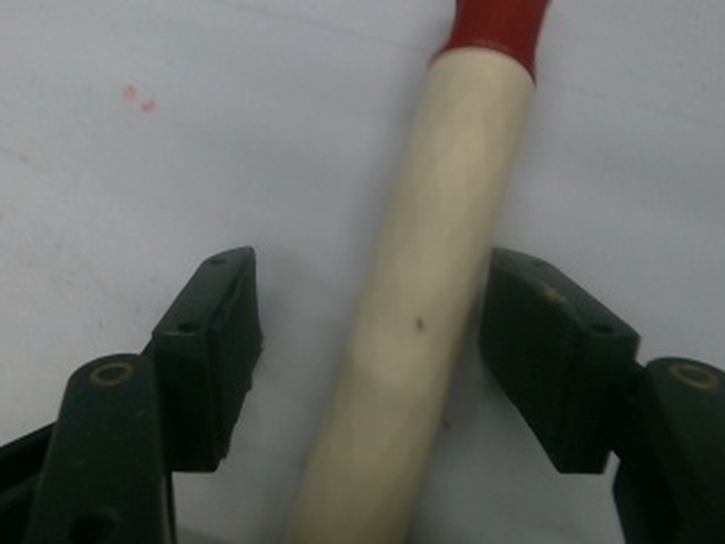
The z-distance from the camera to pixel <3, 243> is 11.0 centimeters.
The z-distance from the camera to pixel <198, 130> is 12.1 centimeters.
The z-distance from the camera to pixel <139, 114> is 12.0 centimeters.
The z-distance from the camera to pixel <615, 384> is 7.0 centimeters.
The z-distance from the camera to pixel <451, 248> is 9.0 centimeters.
